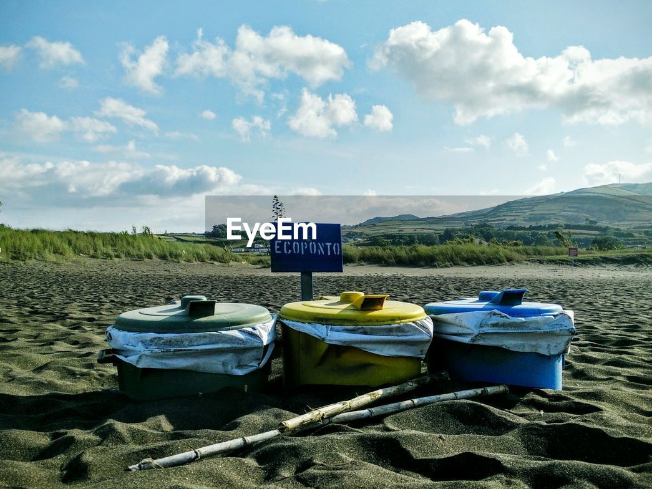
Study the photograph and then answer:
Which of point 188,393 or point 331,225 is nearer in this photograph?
point 188,393

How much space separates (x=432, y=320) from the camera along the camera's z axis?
137 inches

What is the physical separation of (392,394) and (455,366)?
62 cm

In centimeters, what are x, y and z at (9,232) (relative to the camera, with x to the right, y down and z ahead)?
(-1066, -41, 1770)

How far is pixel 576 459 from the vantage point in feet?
7.90

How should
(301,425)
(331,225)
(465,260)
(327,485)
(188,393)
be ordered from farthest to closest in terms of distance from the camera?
1. (465,260)
2. (331,225)
3. (188,393)
4. (301,425)
5. (327,485)

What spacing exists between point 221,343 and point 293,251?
1.44m

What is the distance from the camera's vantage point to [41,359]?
4249 mm

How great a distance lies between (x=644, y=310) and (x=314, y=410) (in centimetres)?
690

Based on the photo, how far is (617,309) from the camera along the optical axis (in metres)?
7.96

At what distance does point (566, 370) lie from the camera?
410 centimetres

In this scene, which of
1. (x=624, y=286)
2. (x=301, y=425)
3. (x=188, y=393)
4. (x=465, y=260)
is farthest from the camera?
(x=465, y=260)

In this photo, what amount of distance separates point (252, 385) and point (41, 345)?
8.65 feet

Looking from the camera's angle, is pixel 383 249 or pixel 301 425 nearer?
pixel 301 425

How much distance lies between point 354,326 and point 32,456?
5.73ft

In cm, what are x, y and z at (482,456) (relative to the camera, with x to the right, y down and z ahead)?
(68, 92, 231)

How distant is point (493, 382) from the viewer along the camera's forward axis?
11.2 ft

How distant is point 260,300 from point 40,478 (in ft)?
19.9

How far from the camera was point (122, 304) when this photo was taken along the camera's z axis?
7.75 metres

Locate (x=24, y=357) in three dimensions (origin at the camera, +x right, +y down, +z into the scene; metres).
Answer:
(-2.41, 0.90, 4.23)

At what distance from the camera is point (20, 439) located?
2551mm

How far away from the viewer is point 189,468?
218 centimetres
